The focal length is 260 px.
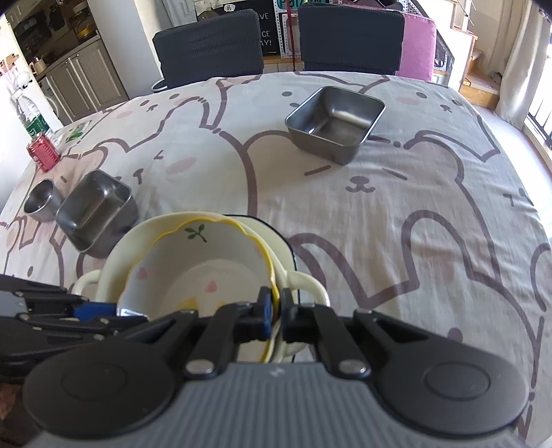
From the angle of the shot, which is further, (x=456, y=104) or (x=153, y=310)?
(x=456, y=104)

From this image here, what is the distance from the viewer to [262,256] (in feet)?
0.53

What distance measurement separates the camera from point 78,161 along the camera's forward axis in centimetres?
41.8

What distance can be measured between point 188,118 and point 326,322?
1.495 feet

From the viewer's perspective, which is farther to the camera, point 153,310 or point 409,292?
point 409,292

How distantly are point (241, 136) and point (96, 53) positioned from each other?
2.37 meters

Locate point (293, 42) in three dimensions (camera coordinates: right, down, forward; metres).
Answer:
(0.127, -1.423, 1.524)

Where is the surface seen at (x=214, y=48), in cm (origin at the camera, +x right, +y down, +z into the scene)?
(-21.8, -65.7, 71.7)

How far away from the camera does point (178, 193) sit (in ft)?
1.06

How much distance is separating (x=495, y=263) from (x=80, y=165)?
2.357 feet

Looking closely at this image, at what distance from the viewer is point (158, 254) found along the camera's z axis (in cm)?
18.7

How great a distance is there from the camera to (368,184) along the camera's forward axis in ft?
0.97

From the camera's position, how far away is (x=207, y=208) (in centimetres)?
30.4

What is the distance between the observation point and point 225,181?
0.32 m

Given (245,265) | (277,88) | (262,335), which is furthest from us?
(277,88)

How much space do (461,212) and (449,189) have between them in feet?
0.12

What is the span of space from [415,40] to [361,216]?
1789mm

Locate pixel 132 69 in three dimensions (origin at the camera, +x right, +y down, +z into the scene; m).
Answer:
(-1.253, -1.437, 1.640)

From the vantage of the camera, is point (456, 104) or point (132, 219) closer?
point (132, 219)

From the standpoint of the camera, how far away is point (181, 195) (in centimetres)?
32.0

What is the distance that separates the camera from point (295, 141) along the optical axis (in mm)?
324

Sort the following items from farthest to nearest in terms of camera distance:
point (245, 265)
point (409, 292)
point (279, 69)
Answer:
point (279, 69) → point (409, 292) → point (245, 265)

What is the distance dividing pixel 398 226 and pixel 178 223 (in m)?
0.23
